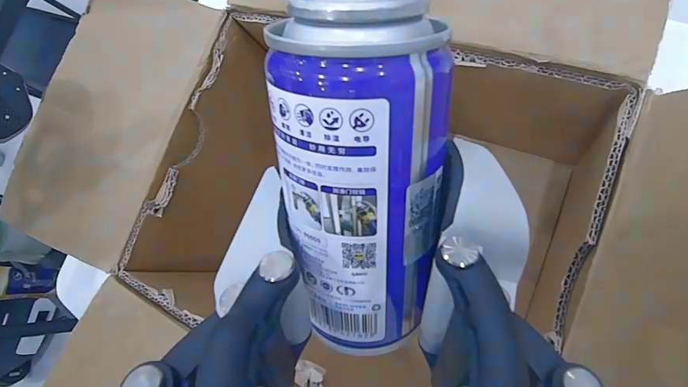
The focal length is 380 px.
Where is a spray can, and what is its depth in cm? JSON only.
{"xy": [357, 66], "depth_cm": 7.4}
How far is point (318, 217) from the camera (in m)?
0.093
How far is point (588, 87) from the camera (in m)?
0.208
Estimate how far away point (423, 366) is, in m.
0.338
